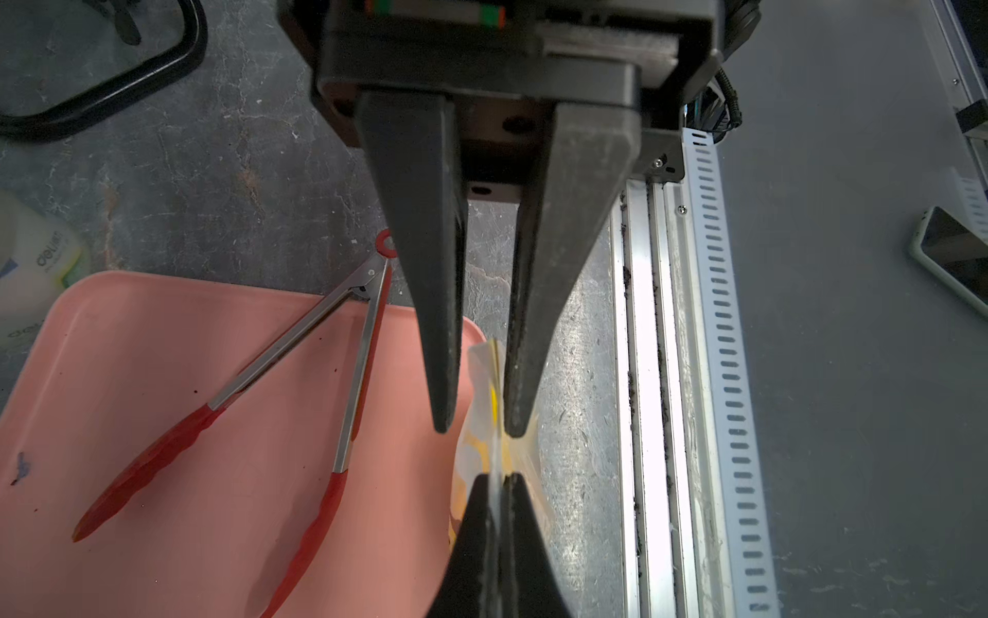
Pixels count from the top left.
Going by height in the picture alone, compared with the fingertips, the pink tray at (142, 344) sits higher.
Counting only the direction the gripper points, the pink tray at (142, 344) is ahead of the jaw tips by 0.146 meters.
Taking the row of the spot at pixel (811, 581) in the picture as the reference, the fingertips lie above it.
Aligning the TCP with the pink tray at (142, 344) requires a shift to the left.
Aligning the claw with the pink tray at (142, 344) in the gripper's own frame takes 0.256 meters to the left and 0.051 meters down.
